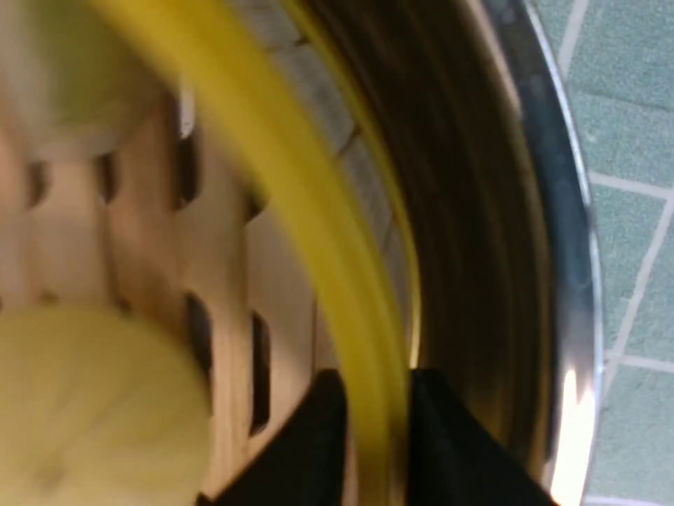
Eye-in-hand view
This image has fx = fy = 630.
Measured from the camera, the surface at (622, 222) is 16 centimeters away.
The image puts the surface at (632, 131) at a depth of 15 centimeters.
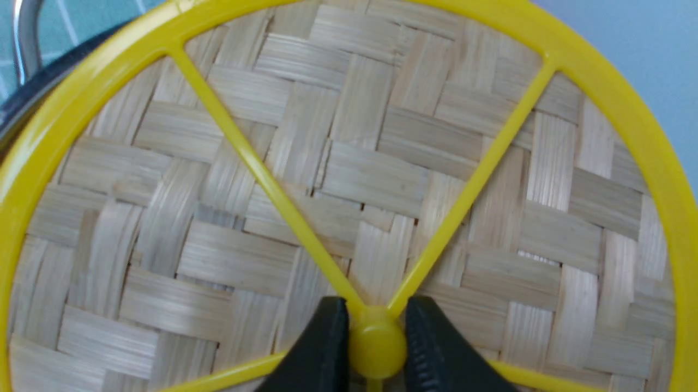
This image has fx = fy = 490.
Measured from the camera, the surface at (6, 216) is 12 centimeters away.
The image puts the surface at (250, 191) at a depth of 12 centimeters.
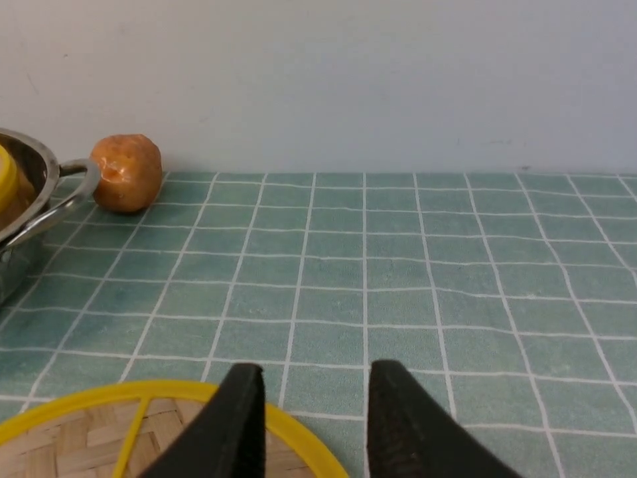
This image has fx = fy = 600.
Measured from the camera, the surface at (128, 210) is 51 centimeters away.
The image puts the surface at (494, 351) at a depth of 37 centimeters.
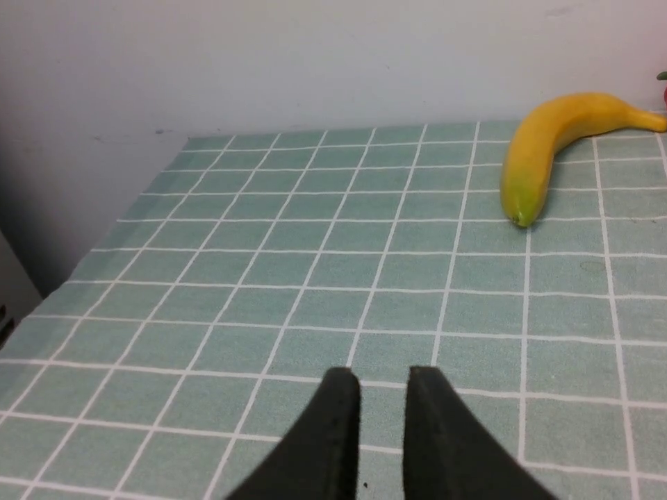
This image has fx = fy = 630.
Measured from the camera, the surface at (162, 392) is 35 centimeters away.
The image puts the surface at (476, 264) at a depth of 39 centimeters.
